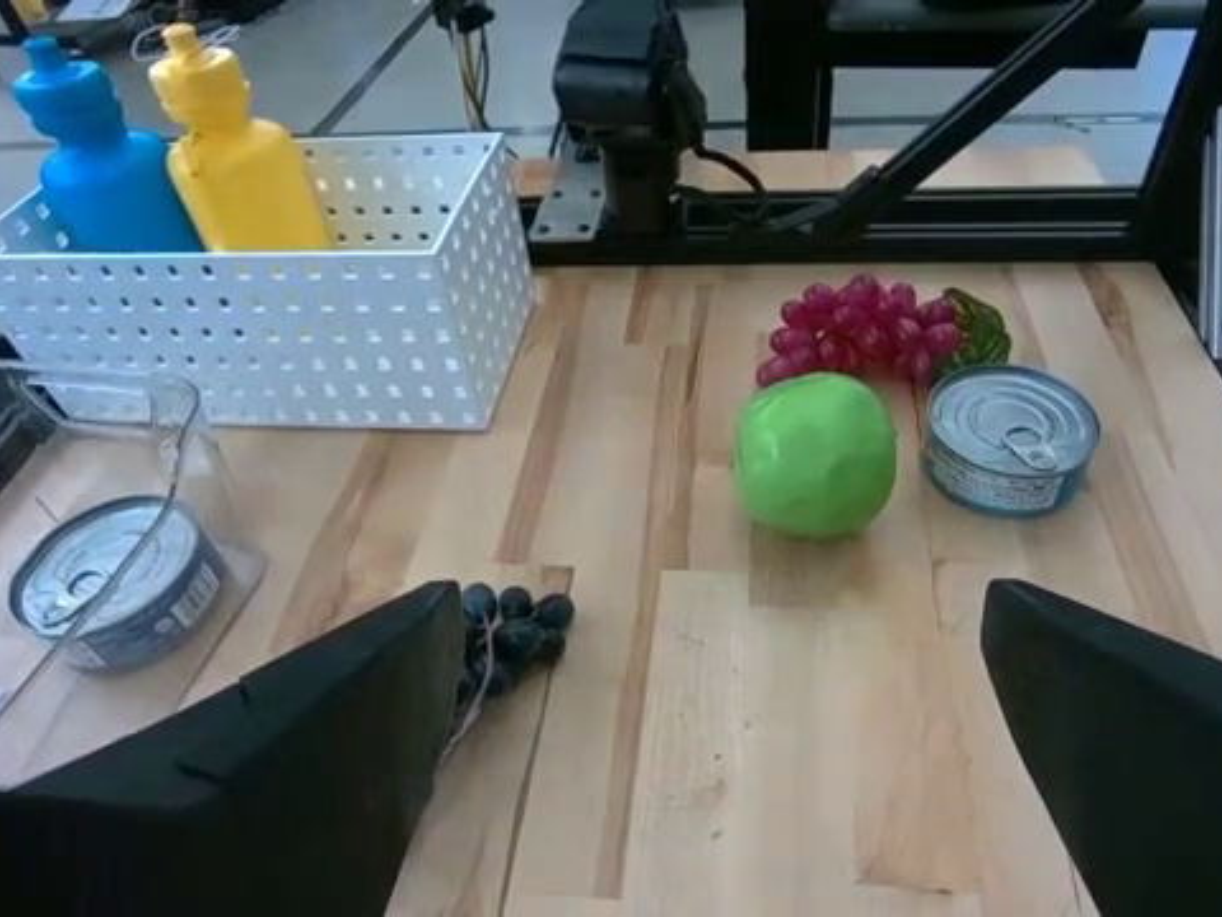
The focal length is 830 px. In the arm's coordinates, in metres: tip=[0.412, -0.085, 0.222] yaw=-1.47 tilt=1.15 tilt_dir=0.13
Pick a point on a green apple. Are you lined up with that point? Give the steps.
Green apple: at (815, 457)
Spot straight below the gripper: below the picture
Gap right in the picture ≈ 0.051 m
Gap up in the picture ≈ 0.205 m
Picture right, in the arm's axes = (cos(yaw), sin(yaw)) = (cos(-1.47), sin(-1.47)) = (0.101, -0.995)
Picture up, in the arm's axes = (-sin(yaw), cos(yaw)) = (0.995, 0.101)
Move = gap right * picture right + gap up * picture up = 0.051 * (0.101, -0.995) + 0.205 * (0.995, 0.101) = (0.209, -0.030) m
Goal = tip + move = (0.412, -0.085) + (0.209, -0.030) = (0.621, -0.115) m
Length of the move = sqrt(0.209^2 + (-0.030)^2) = 0.211 m
Lined up (within 0.02 m)? 0.211 >= 0.02, so no
